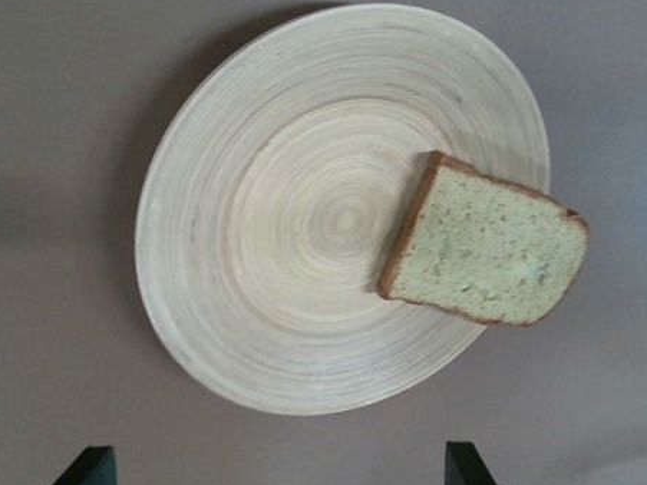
right or left: where does the bread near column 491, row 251 have to go to get to the plate near column 287, row 167?
=> left
With the plate near column 287, row 167 as the fixed target, is the bread moved down or up in the image?
=> up
After the gripper moves 5 inches in its pointing direction, are the fingertips beyond the point level with the plate near column 287, row 167?
=> No
